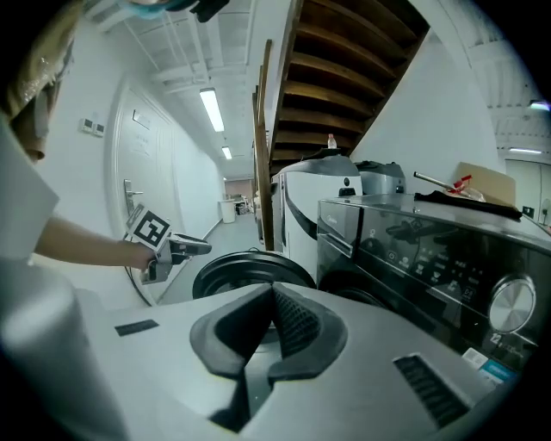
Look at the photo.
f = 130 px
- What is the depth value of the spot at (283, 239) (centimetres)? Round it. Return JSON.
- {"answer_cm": 99}
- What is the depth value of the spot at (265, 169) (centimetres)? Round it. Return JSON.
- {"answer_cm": 164}
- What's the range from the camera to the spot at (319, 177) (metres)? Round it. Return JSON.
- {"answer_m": 0.69}
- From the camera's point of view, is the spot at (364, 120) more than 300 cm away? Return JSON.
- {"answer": false}
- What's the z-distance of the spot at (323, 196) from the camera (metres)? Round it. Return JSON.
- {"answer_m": 0.71}
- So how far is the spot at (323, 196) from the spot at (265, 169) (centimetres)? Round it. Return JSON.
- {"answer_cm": 114}
